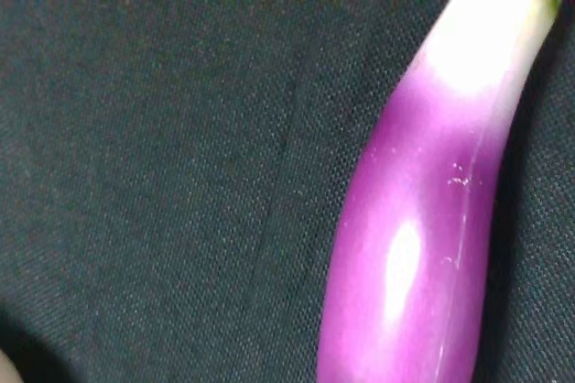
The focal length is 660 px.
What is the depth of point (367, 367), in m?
0.194
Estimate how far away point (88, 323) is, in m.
0.250
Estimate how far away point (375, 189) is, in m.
0.193
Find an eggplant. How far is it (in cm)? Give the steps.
Position in the image: (419, 275)
Edge pixels: (337, 224), (488, 258)
Span in pixels = sqrt((488 - 337)**2 + (258 - 224)**2) = 155 px
Actual span ~ 4.6 cm
Depth = focal length * actual span / span in pixels = 660 * 4.6 / 155 = 19.6 cm
